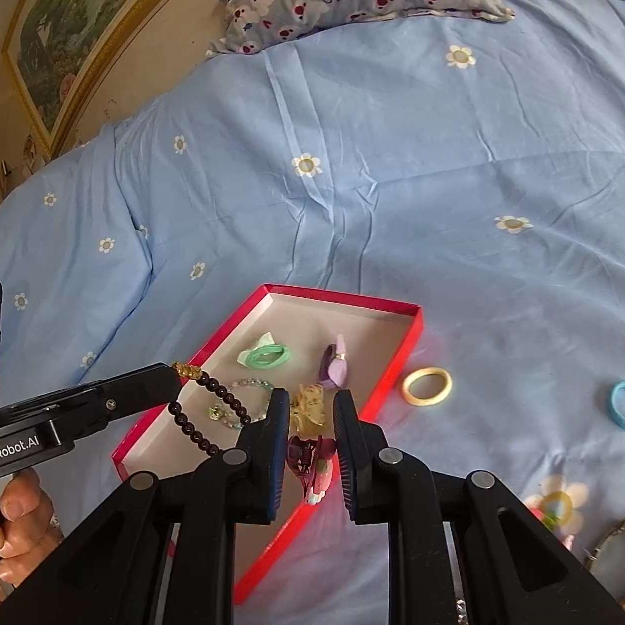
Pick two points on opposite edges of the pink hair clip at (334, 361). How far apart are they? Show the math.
Real size ≈ 4.8 cm
Edges: (330, 388), (339, 334)
Size in pixels = √((339 - 330)² + (388 - 334)²) = 55 px
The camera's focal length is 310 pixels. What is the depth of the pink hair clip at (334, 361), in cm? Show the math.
Distance = focal length · real size / size in pixels = 310 · 4.8 / 55 = 27.1 cm
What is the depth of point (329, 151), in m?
0.446
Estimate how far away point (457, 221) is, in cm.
34.3
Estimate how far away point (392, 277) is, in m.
0.329
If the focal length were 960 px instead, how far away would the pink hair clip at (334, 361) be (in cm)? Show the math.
Distance = focal length · real size / size in pixels = 960 · 4.8 / 55 = 83.8 cm
